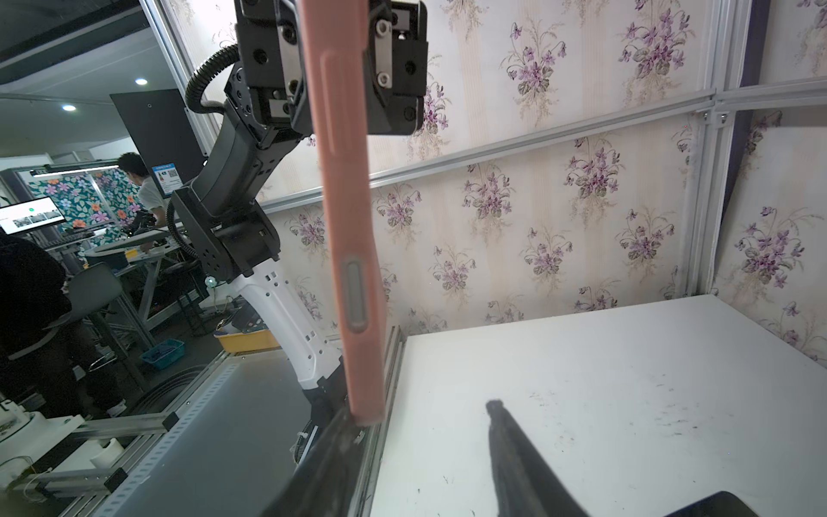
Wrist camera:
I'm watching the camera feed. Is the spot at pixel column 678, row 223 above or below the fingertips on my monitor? above
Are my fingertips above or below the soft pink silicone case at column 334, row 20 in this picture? below
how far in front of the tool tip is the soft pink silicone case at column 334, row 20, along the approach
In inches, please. ~0.2 in
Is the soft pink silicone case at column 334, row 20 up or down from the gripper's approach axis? up
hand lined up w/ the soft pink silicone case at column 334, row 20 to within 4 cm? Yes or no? no
